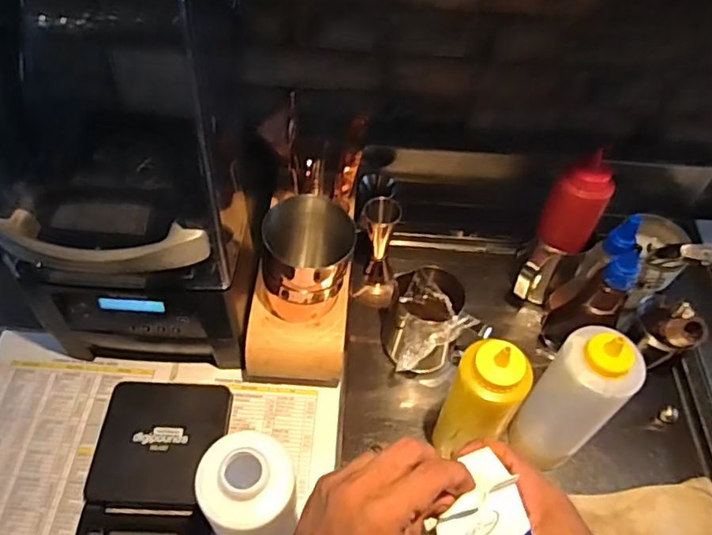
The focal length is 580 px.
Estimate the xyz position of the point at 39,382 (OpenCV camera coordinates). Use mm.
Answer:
(-354, 129, 651)

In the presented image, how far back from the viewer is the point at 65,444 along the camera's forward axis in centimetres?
61.4

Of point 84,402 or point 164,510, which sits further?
point 84,402

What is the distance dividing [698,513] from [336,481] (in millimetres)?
447

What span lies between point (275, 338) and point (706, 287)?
1.799 feet

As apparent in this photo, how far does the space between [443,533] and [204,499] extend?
0.549 feet

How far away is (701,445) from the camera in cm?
65.8

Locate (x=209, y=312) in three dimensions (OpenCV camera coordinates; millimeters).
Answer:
(-146, 45, 581)

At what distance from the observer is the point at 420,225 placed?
90.0 cm

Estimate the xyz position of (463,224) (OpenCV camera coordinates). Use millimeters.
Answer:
(164, -66, 888)

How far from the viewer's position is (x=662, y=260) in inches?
26.77

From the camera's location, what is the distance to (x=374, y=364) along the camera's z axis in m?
0.720

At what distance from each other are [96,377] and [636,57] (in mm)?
730

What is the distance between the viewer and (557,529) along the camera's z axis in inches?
17.44

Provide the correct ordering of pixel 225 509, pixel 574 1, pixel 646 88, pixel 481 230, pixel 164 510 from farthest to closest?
pixel 481 230
pixel 646 88
pixel 574 1
pixel 164 510
pixel 225 509

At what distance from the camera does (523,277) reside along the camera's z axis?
714mm

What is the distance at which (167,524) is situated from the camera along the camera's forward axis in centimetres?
56.1

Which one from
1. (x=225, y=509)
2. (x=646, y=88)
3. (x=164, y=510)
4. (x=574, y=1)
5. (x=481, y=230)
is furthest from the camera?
(x=481, y=230)

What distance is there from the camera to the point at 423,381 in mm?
707

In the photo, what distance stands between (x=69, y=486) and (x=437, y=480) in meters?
0.409

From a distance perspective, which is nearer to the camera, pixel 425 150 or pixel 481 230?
pixel 425 150

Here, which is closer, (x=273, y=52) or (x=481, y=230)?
(x=273, y=52)

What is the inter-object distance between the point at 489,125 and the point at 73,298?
538 mm
